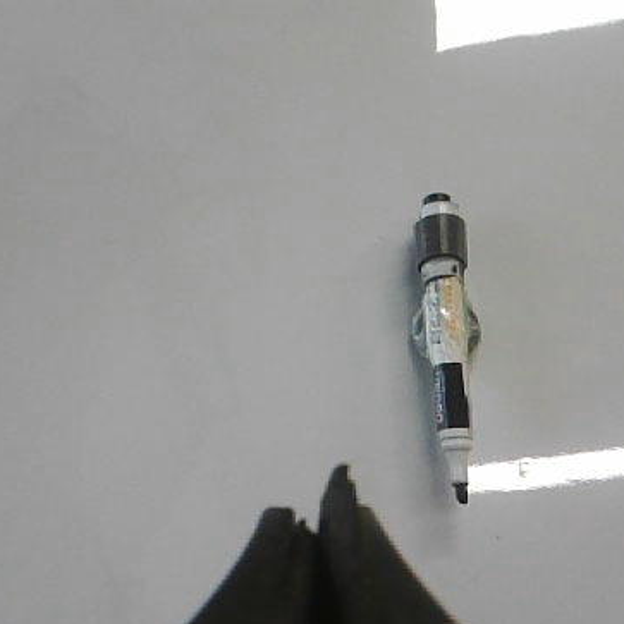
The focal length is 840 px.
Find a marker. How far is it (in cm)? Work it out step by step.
Pixel: (444, 325)
Opposite edges: (446, 195), (446, 461)
Apparent span = 461 - 195 = 266 px
True span ≈ 11.7 cm
Distance from the camera = focal length * true span / apparent span = 840 * 11.7 / 266 = 36.9 cm
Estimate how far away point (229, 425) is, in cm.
38.4
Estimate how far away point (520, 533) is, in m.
0.362
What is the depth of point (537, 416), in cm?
37.3
